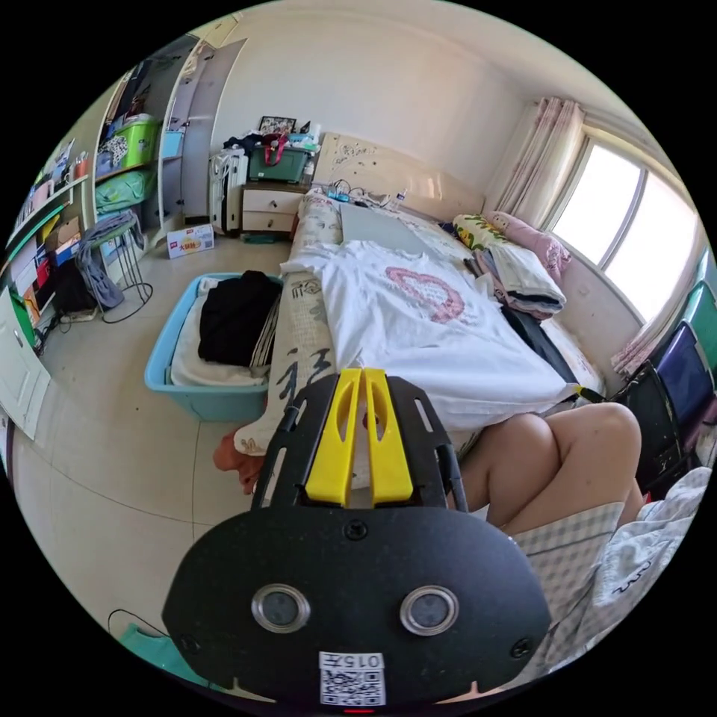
Estimate the distance from the camera to the point at x=184, y=286. Report lengths in millimeters. Just the number.
945
Does the point at x=382, y=448 lie beyond 34 mm of the camera?
Yep
In the actual world, the point at x=500, y=278 is how far from the point at x=184, y=286 (millimeters)? Just the number.
1676
closest to cam between the point at x=500, y=278 and the point at x=184, y=453?
point at x=184, y=453
Depth estimate for the point at x=461, y=436, please. Report lengths in millimeters. Just the number.
342
distance from camera to the point at x=519, y=317 (millimeters)? Just the number.
596
